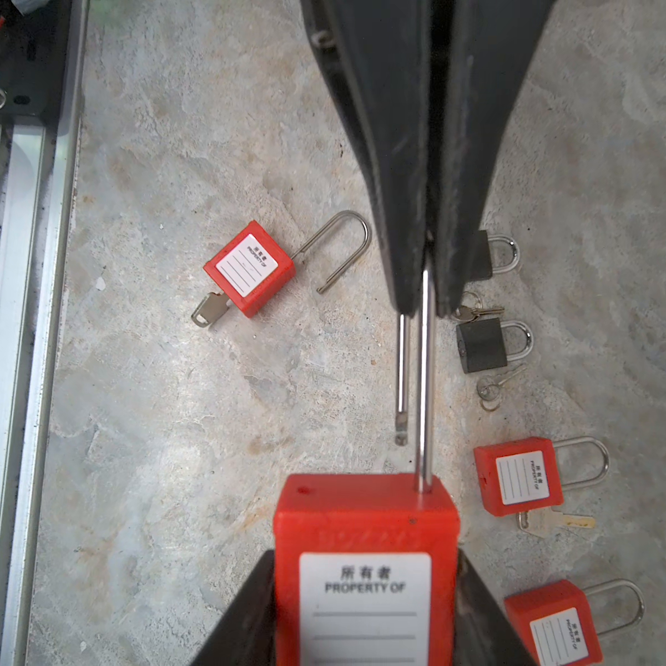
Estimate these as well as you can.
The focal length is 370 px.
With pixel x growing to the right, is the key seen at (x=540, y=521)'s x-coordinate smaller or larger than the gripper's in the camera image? Larger
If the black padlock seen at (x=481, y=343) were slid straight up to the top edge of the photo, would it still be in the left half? No
